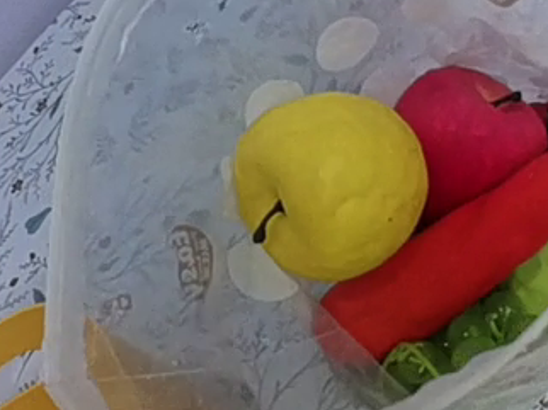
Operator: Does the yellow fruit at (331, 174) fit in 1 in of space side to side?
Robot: No.
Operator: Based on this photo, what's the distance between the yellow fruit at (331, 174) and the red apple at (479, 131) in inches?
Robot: About 2.8 in, straight-line.
